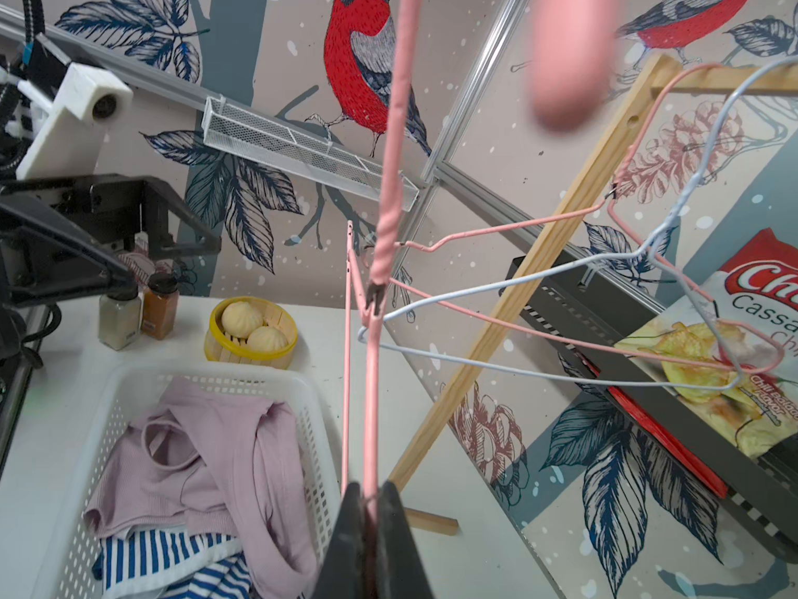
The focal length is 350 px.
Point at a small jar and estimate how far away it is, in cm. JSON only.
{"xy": [162, 295], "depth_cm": 59.5}
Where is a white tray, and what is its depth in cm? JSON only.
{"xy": [68, 591], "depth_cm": 28.1}
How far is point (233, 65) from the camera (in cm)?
62.4
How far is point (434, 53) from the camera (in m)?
0.753
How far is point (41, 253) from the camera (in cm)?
22.0
